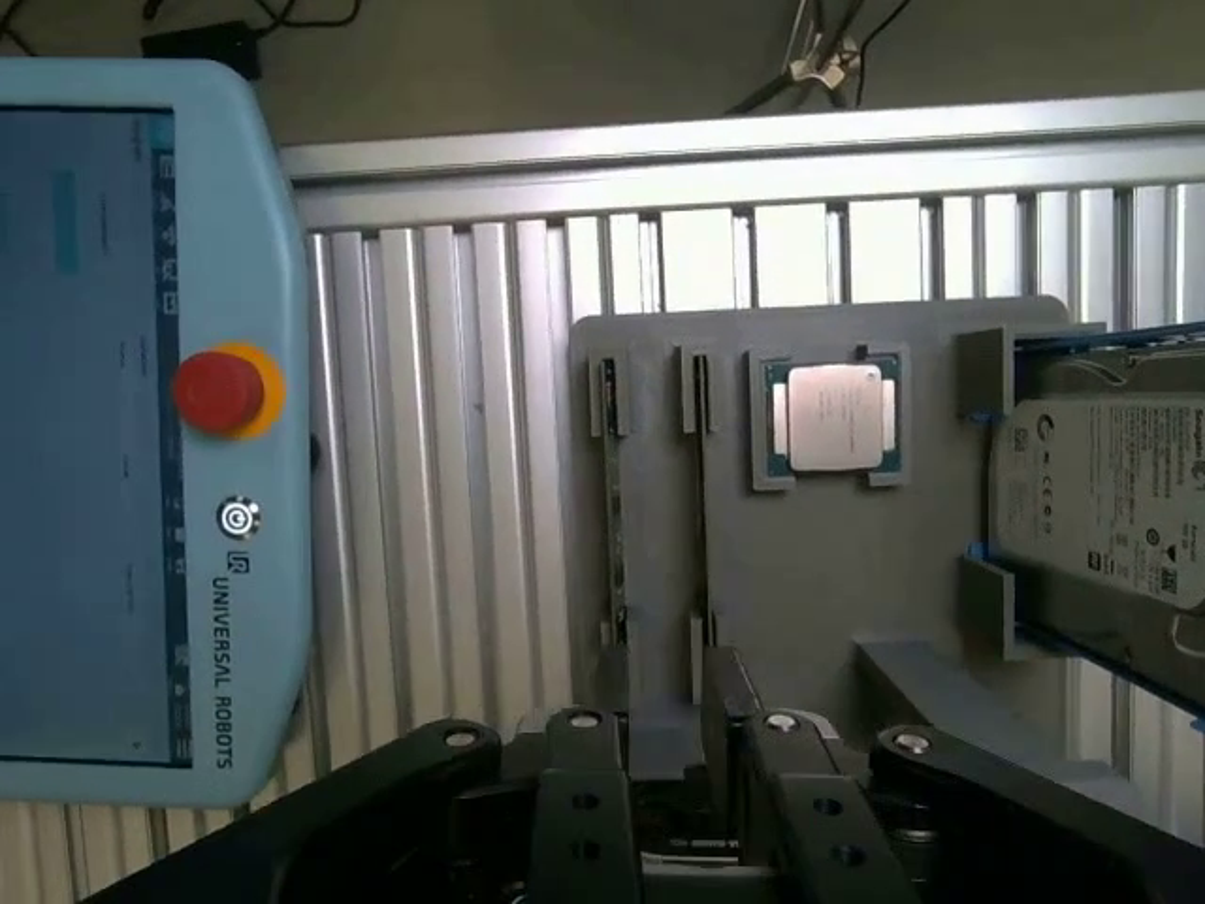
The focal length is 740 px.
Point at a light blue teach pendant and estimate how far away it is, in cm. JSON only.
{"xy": [132, 434], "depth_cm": 29.3}
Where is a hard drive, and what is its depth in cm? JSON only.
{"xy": [1111, 511], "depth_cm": 23.3}
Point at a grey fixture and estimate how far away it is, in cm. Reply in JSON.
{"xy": [829, 603], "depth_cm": 31.8}
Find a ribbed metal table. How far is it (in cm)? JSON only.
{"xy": [473, 473], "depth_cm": 33.2}
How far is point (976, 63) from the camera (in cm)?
107.5
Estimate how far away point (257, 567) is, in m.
0.291
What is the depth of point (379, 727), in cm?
33.6
